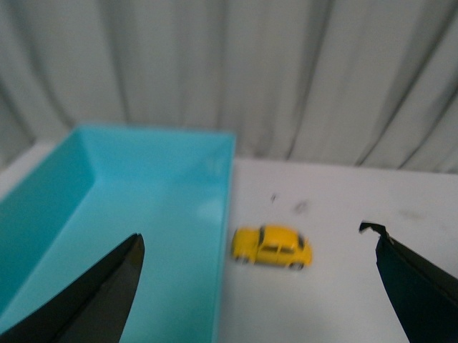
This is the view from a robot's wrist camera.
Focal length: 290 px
1. Guess how far the toy seen at column 272, row 247 is from the lens. In cm, please.
35
2. In camera terms, does the TCP go up or down to point at the toy seen at column 272, row 247?
down
3. I need to line up with the toy seen at column 272, row 247. How far sideways in cm? Count right as positive.
+5
